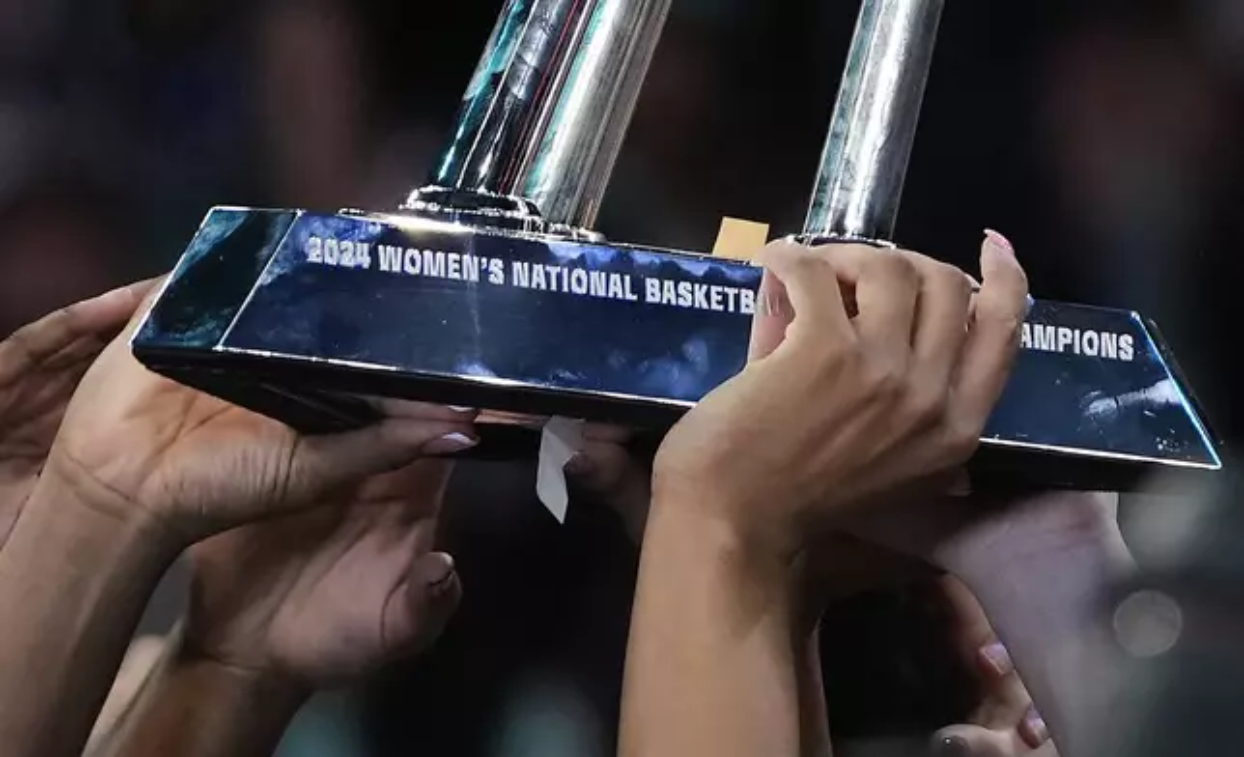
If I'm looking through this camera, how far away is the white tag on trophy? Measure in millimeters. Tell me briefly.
Close to 764 millimeters.
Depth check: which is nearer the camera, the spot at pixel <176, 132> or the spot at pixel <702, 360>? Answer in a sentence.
The spot at pixel <702, 360> is nearer the lens.
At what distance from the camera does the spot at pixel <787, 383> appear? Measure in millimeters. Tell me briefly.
Maybe 674 millimeters.
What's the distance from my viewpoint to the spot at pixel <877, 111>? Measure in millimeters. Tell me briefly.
Somewhere near 751 millimeters.
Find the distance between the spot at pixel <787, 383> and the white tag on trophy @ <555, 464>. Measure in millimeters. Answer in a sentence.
It's about 121 millimeters.
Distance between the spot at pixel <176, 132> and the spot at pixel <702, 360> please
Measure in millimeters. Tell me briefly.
Approximately 305 millimeters.
